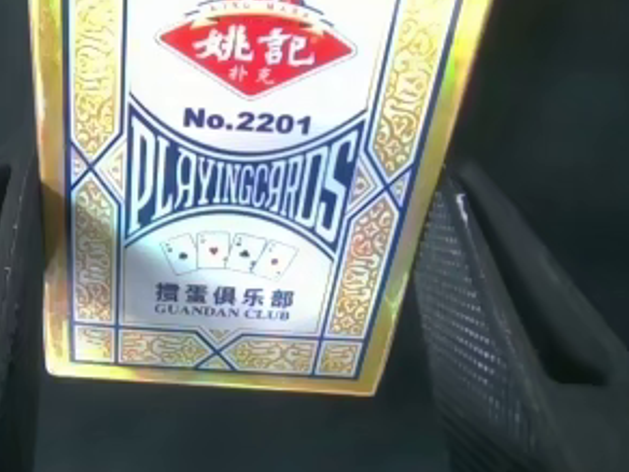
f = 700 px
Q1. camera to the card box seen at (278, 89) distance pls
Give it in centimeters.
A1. 10.9

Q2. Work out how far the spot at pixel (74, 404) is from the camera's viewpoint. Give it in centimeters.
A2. 21.0

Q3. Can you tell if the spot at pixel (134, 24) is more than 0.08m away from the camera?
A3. Yes.

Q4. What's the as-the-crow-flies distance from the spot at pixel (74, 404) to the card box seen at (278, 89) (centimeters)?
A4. 14.4

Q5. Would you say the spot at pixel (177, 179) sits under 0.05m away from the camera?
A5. No.

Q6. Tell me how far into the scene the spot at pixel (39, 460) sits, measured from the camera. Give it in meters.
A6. 0.223

